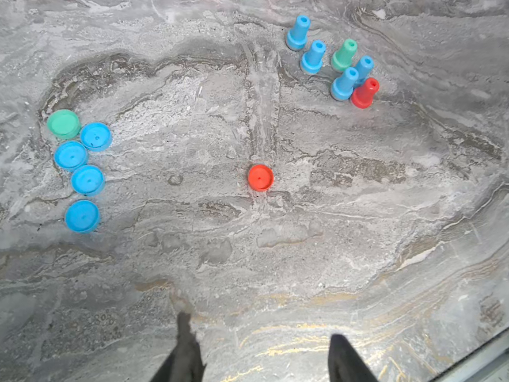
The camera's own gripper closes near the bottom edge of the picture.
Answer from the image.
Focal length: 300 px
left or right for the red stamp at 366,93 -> Right.
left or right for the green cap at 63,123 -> Left.
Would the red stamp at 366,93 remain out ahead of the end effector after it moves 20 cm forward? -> Yes.
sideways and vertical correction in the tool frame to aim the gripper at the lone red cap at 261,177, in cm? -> 0.3 cm left, 4.5 cm down.
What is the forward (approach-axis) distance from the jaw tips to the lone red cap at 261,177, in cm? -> ~21.5 cm.
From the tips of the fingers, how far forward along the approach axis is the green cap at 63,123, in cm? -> ~21.1 cm.
